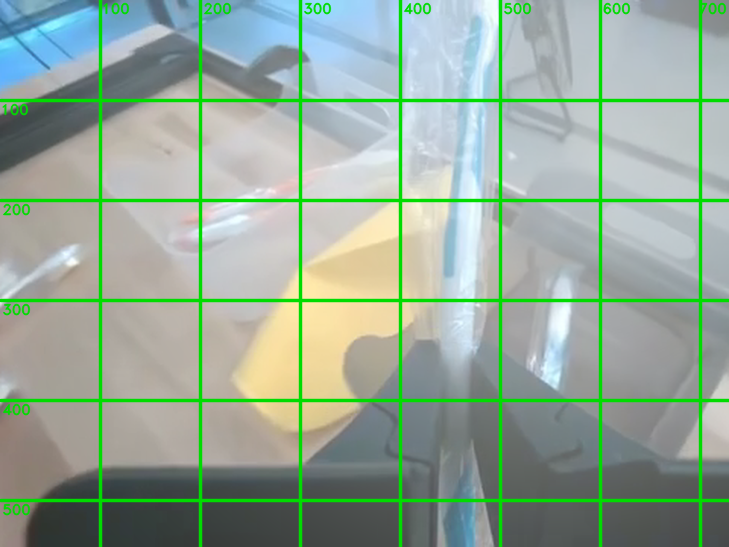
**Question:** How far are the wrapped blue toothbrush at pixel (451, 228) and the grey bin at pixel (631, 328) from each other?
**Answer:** 250 millimeters

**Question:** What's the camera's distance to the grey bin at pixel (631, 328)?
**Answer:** 299 millimeters

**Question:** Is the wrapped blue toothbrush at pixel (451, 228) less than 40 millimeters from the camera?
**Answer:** No

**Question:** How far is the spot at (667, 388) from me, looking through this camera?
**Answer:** 270 millimeters

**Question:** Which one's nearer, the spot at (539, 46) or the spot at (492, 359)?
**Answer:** The spot at (492, 359)

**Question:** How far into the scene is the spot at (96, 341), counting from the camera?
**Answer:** 367 millimeters

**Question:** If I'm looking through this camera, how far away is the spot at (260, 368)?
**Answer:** 286 millimeters

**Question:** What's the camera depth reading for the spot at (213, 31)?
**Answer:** 2930 millimeters

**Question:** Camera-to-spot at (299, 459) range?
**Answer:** 285 millimeters

